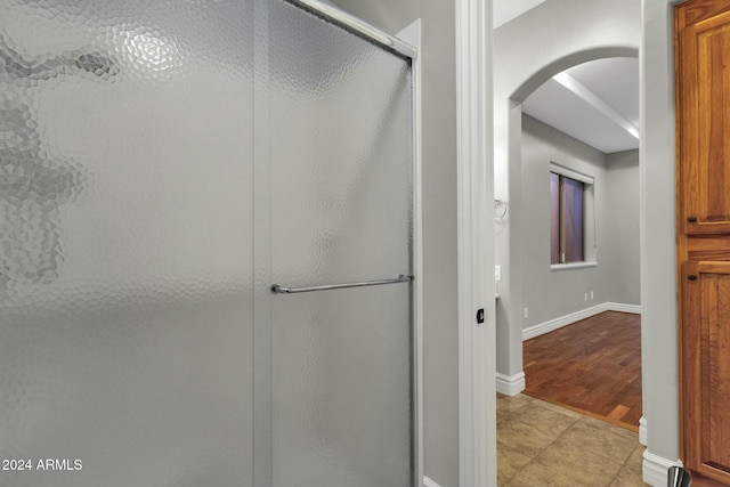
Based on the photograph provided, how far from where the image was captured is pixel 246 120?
110 centimetres

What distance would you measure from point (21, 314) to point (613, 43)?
3040 millimetres

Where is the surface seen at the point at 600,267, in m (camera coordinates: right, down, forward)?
(3.83, 0.39, 5.52)

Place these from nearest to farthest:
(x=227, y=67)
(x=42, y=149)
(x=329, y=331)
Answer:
(x=42, y=149) → (x=227, y=67) → (x=329, y=331)

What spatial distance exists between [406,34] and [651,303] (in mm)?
1689

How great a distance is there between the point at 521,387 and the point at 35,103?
302cm

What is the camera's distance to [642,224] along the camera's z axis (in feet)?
5.40

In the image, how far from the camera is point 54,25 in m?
0.80

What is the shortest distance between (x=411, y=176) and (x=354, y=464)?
47.3 inches

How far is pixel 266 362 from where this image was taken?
3.67 feet

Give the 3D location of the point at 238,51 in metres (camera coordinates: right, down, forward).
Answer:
(-0.40, -0.61, 1.09)

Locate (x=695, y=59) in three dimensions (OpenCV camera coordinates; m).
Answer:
(1.43, -0.80, 1.47)

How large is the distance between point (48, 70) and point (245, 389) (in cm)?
99

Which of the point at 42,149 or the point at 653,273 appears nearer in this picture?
the point at 42,149

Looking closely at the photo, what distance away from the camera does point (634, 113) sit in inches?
170

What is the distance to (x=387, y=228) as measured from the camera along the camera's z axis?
57.0 inches

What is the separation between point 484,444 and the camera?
1.26m

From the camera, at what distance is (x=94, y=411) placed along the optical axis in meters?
0.84

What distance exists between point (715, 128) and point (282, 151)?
1.77 meters

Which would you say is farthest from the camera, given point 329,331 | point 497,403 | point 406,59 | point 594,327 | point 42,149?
point 594,327

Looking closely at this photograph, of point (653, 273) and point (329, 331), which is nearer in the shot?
point (329, 331)

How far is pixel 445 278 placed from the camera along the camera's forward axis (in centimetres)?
138

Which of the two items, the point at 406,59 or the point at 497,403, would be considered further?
the point at 497,403
